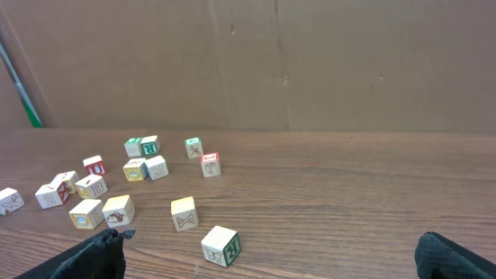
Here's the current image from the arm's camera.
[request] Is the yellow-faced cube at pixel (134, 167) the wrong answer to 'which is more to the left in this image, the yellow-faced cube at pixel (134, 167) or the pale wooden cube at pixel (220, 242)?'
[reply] no
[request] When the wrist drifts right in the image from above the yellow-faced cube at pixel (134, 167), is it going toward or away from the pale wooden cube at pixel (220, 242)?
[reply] toward
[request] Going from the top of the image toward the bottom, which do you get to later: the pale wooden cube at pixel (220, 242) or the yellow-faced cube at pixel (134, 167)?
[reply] the pale wooden cube
